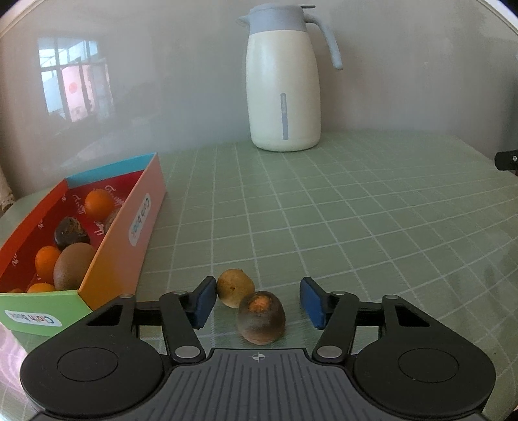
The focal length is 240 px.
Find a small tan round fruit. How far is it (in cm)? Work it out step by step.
Position in the image: (235, 287)
Opposite edges: (219, 300), (246, 274)
Size in the image = √((246 - 219)² + (300 - 274)²) = 37 px
Actual size ≈ 2.3 cm
Distance from the camera = focal length × actual size / size in the image = 240 × 2.3 / 37 = 14.9 cm
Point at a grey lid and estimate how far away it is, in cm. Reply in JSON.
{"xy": [276, 19], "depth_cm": 27.8}
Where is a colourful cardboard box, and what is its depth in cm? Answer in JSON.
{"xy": [136, 223], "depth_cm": 20.0}
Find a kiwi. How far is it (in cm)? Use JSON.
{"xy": [73, 269], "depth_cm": 14.3}
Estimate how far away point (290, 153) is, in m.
0.394
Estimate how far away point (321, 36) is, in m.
0.381
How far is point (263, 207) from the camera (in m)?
0.264
